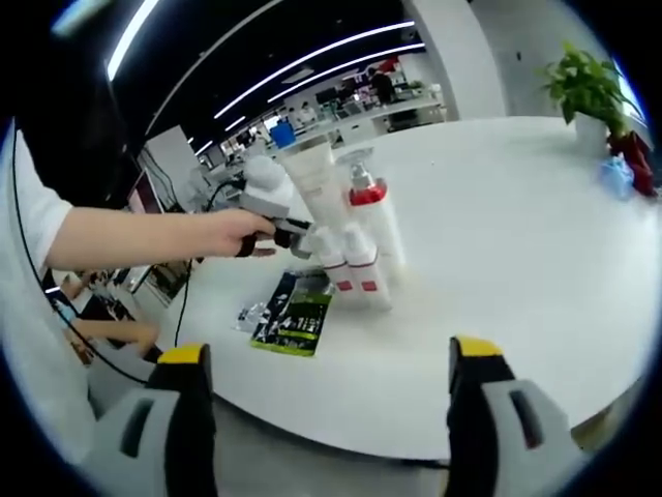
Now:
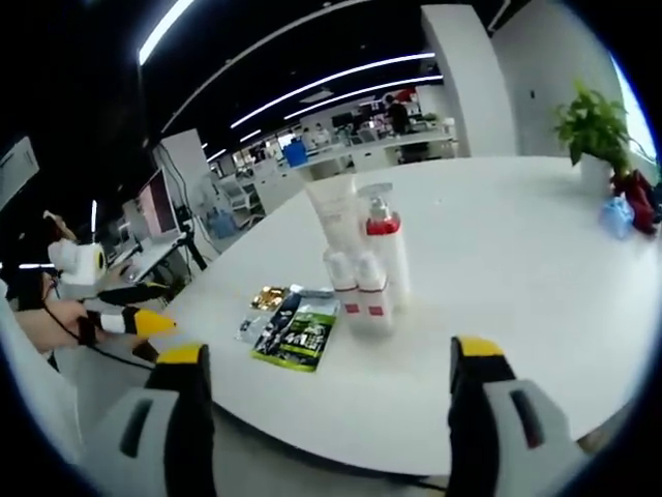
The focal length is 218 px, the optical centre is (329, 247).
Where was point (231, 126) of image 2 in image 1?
[214, 117]
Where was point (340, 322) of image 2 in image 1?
[335, 301]
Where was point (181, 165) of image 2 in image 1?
[166, 163]
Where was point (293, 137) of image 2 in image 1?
[278, 118]
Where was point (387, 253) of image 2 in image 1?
[375, 223]
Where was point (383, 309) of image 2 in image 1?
[376, 283]
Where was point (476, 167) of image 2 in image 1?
[466, 129]
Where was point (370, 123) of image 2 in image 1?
[355, 96]
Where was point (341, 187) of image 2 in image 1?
[319, 158]
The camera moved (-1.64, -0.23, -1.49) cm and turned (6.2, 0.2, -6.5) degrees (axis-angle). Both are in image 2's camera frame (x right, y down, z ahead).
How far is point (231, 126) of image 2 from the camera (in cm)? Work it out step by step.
Same point in image 1: (214, 117)
Lens distortion: too large to triangulate
Depth ~ 432.1 cm
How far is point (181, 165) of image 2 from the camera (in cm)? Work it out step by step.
Same point in image 1: (166, 163)
Lens distortion: too large to triangulate
Depth ~ 351.2 cm
